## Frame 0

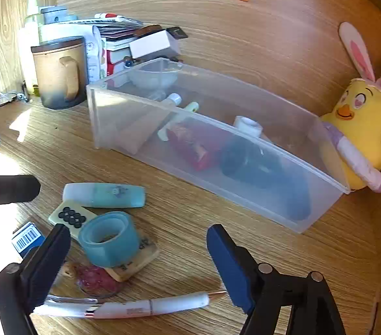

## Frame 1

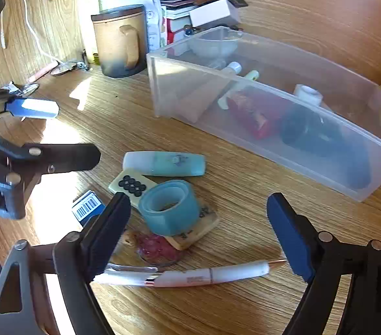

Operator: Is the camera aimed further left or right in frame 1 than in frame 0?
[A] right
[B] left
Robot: [B] left
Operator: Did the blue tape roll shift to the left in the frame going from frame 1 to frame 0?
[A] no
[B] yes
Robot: [B] yes
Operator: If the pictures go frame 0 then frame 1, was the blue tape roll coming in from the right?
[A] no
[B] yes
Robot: [A] no
